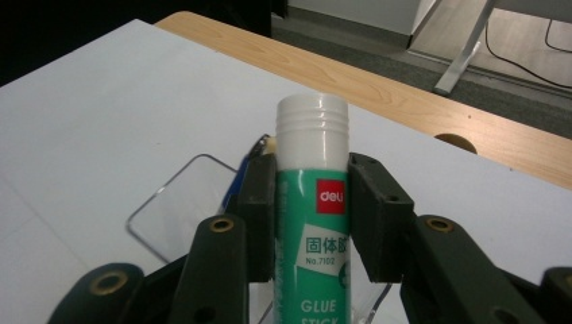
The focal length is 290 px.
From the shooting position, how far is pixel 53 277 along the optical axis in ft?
0.786

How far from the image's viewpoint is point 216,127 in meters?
0.341

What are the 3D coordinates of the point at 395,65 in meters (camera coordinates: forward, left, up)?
(1.462, -0.553, 0.481)

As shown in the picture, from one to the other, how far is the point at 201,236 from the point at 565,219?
0.323 meters

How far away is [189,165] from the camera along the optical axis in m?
0.176

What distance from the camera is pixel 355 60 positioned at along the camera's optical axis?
1.507 meters

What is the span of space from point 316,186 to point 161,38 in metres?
0.485

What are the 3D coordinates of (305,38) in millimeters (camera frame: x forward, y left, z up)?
(1649, -113, 693)

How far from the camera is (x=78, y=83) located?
0.404 metres

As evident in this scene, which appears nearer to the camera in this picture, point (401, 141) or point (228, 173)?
point (228, 173)

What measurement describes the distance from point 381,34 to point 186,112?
150.4cm

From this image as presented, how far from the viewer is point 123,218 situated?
0.272 meters

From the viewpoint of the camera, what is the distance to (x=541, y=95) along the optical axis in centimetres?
125.5

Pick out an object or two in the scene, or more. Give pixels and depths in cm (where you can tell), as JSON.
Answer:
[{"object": "holder", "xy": [170, 205], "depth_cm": 17.4}, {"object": "blue pen", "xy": [240, 177]}, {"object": "green glue stick", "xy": [310, 203], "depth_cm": 7.9}]

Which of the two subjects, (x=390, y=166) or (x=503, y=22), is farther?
(x=503, y=22)

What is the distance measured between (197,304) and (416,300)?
4.7cm

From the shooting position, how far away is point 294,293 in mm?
74

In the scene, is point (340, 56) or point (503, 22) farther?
point (503, 22)
